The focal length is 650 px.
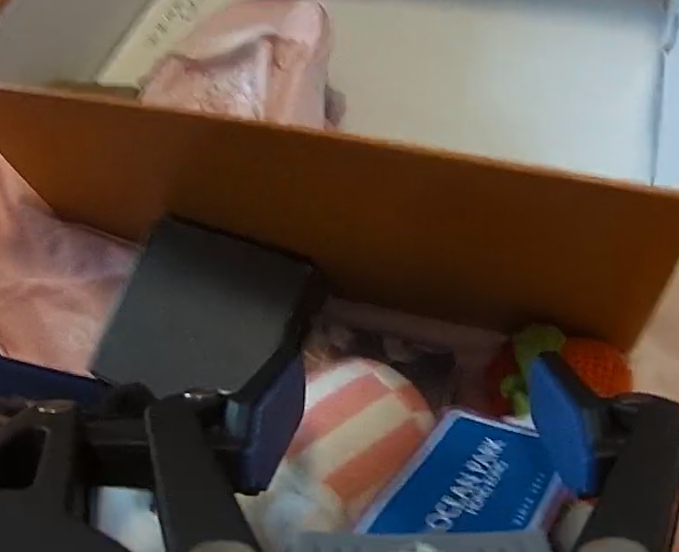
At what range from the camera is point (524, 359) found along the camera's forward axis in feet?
0.76

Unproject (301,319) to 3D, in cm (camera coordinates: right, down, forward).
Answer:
(-1.4, 1.6, 25.2)

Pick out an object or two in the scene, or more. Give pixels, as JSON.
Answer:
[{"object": "blue printed card", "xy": [475, 475]}]

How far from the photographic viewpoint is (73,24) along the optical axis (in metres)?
0.31

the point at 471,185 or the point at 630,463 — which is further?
the point at 471,185

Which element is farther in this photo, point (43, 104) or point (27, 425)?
point (43, 104)

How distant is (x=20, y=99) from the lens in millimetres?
230

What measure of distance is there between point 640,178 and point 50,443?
270mm

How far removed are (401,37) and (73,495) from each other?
0.32 m

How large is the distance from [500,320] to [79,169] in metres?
0.18

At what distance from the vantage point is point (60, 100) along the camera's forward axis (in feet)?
0.72

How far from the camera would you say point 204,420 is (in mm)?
101

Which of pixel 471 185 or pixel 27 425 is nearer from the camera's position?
pixel 27 425

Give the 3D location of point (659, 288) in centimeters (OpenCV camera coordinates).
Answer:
(9.9, 0.5, 19.1)

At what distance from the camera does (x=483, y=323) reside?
0.26m

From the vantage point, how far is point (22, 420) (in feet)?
0.29

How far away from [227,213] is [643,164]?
186 mm

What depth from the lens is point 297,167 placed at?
20.1cm
